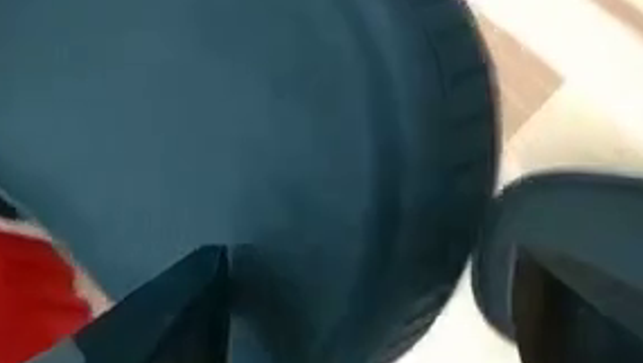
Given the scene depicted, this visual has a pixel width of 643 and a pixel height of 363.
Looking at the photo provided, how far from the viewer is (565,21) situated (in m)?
0.364

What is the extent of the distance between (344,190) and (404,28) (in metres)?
0.024

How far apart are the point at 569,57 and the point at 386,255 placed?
0.949 feet

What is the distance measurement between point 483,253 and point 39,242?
0.334m

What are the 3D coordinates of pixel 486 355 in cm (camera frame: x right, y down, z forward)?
(7.8, 8.2, 35.1)

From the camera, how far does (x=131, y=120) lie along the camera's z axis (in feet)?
0.446

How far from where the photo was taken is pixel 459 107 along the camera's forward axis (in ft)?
0.322

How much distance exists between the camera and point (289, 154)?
110 mm

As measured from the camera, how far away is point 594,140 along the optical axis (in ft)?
1.125

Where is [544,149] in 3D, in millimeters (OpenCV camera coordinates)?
(108, -15, 355)

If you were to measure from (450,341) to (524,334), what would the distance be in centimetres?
27.0

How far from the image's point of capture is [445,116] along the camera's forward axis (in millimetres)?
97

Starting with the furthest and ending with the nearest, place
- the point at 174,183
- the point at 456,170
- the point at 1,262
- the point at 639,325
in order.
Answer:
the point at 1,262 → the point at 174,183 → the point at 456,170 → the point at 639,325

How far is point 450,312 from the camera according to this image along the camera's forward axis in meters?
0.365

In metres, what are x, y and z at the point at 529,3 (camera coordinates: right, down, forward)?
(0.108, -0.093, 0.377)

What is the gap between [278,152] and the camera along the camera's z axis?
11.1cm

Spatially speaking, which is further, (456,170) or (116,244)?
(116,244)

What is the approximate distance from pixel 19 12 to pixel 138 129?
4.3cm

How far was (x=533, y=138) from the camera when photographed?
1.181 ft

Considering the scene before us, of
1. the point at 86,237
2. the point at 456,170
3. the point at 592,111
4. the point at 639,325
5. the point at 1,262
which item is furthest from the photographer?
the point at 1,262

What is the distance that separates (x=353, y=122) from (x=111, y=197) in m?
0.066

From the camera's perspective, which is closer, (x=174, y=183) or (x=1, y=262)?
(x=174, y=183)

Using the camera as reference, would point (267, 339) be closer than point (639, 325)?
No
